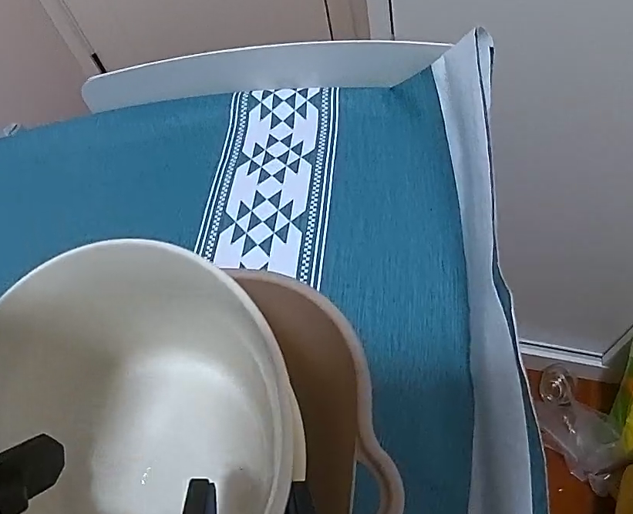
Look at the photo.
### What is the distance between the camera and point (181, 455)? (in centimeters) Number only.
14.9

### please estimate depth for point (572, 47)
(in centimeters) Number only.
37.4

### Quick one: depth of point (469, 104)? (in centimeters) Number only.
21.4

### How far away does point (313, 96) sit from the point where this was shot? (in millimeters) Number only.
283

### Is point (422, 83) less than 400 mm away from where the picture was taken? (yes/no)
yes

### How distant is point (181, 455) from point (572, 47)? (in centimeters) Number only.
46.1

